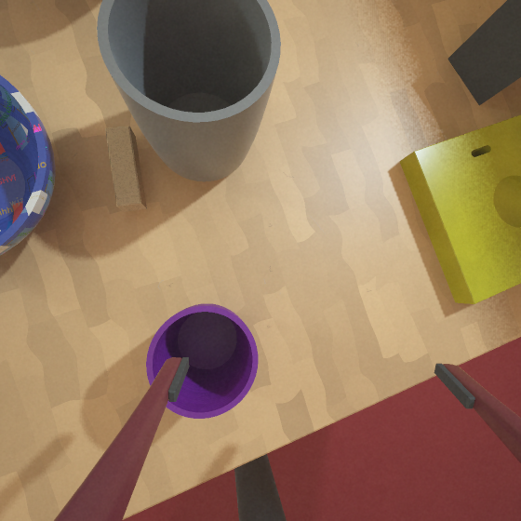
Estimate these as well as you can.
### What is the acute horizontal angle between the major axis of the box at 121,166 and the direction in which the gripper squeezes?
Around 78 deg.

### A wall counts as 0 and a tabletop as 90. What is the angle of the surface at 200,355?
Around 90 deg.

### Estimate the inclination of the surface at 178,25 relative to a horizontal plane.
Around 89 deg.

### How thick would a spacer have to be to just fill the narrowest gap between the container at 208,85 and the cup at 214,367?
Around 8 centimetres.

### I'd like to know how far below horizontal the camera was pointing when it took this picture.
Around 81 deg.

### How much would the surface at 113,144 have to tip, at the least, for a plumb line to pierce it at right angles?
Around 1 deg.

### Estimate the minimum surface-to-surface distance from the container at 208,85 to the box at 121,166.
Around 1 centimetre.

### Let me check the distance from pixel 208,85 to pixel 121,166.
Around 9 centimetres.

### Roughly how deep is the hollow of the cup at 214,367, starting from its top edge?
Around 6 centimetres.

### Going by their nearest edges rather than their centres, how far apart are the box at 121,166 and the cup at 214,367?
Around 8 centimetres.

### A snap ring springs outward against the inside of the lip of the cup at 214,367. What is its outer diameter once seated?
Around 5 centimetres.

